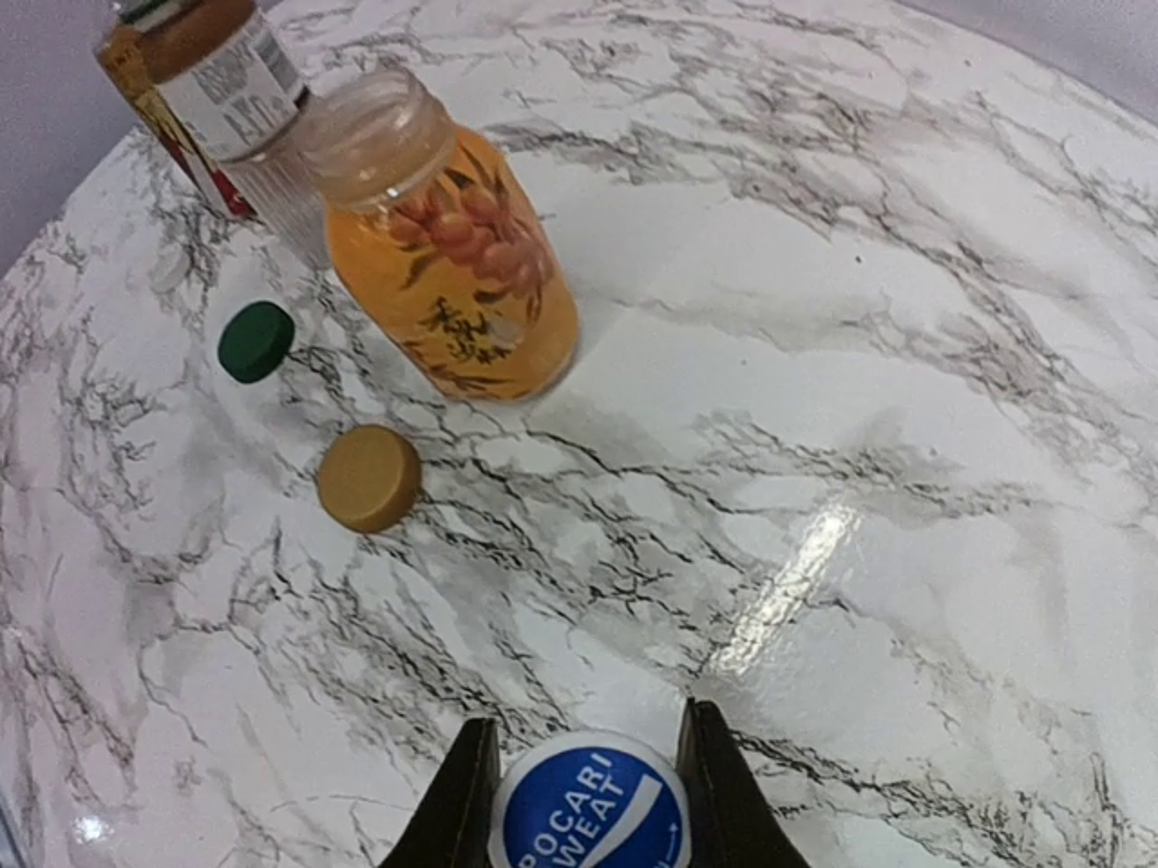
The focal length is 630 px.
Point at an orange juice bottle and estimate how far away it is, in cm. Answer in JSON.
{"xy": [440, 248], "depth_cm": 15.4}
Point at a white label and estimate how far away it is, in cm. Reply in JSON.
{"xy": [236, 98], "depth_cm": 19.2}
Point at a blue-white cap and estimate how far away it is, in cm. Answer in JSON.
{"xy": [588, 800], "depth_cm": 7.5}
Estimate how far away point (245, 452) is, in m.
0.250
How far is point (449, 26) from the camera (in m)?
0.374
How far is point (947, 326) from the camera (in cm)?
20.0
